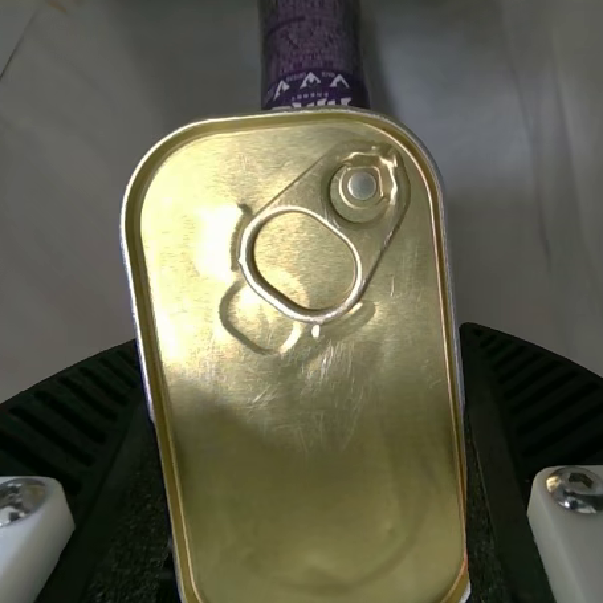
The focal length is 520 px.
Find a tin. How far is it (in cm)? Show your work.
Location: (285, 237)
Edges: (145, 387), (455, 357)
Size in the image = √((455 − 145)² + (387 − 357)²) = 311 px
Actual size ≈ 5.2 cm
Depth = focal length × actual size ÷ size in the image = 520 × 5.2 ÷ 311 = 8.7 cm
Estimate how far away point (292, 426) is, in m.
0.089
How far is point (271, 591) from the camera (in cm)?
9.0
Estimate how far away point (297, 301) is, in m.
0.088
